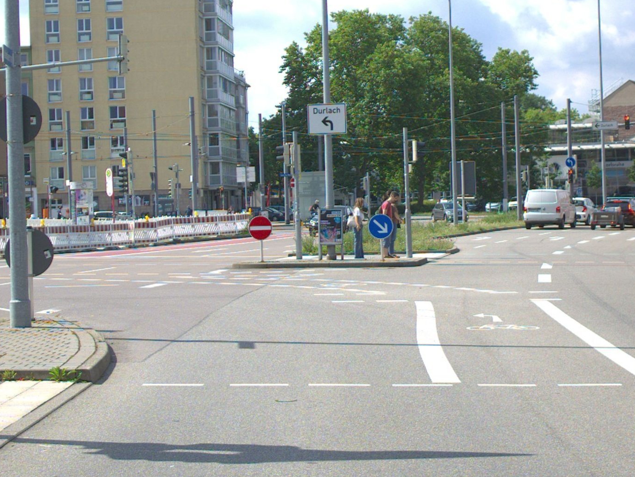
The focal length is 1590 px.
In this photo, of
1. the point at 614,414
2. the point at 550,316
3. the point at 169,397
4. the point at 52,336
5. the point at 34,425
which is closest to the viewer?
the point at 34,425

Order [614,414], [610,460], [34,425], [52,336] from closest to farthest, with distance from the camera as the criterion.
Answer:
[610,460]
[34,425]
[614,414]
[52,336]

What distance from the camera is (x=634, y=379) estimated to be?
1407 centimetres

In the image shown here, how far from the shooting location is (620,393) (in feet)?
43.1

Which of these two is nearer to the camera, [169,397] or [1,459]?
[1,459]

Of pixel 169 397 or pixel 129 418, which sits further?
pixel 169 397

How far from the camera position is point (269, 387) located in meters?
13.6

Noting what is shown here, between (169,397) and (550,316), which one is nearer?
(169,397)

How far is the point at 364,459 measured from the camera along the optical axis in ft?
32.0

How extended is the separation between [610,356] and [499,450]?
630cm

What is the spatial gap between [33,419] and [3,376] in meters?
2.35

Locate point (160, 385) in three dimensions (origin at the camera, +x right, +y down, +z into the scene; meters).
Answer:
(-1.35, 1.25, 13.63)

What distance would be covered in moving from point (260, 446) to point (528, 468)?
1.84 m

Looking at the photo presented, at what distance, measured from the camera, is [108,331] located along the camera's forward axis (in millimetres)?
18669

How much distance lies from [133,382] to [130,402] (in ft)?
4.80

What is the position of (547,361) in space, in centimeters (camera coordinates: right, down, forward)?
(227, 121, 1576)

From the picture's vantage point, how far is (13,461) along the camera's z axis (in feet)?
31.7

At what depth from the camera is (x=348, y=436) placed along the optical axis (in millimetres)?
10731

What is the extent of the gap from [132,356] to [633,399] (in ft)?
18.8

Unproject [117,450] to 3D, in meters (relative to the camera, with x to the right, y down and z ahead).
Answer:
(-1.26, 1.33, 10.02)

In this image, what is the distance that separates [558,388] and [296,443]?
13.0ft

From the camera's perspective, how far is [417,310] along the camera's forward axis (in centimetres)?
2310

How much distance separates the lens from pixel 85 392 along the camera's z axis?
1314cm
